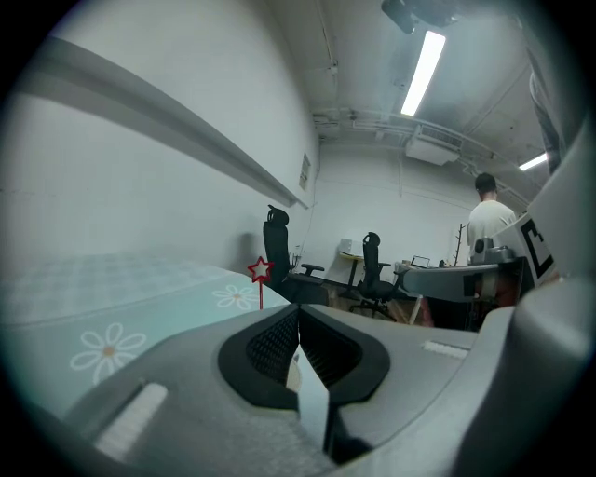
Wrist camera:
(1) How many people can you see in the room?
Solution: You can see one person, over on the right.
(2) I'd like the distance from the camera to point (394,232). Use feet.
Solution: 7.9 ft
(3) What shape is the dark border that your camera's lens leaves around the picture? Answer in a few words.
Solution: Roughly circular, darkening the corners.
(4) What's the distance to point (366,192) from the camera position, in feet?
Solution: 8.5 ft
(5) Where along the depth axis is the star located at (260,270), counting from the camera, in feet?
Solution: 0.7 ft
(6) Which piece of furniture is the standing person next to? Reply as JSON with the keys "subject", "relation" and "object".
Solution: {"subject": "person", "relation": "next to", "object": "desk"}
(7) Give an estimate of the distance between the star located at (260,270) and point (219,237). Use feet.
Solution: 3.2 ft
